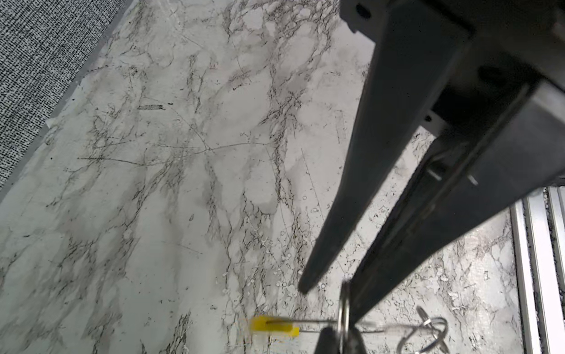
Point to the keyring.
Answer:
(273, 326)

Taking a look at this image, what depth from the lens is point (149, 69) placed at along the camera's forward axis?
1.912 ft

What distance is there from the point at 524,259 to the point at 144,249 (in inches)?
18.99

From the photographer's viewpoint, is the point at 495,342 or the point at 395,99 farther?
the point at 495,342

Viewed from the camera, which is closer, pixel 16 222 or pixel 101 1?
pixel 16 222

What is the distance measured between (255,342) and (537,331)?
318 mm

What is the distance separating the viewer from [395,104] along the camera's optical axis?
0.072m

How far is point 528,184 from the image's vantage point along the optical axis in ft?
0.209

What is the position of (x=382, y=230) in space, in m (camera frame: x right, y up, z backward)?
(0.037, -0.018, -0.106)

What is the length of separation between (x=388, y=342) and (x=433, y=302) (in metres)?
0.068

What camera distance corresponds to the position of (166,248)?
1.415 ft

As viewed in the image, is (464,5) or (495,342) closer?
(464,5)

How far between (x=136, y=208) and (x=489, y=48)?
47.5 centimetres

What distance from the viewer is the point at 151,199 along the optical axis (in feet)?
1.535

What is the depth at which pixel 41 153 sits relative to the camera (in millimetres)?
541

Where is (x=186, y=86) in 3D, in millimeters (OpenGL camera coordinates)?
(-155, 143, -550)

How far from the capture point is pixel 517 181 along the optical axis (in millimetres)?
64

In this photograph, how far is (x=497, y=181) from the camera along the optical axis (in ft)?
0.217
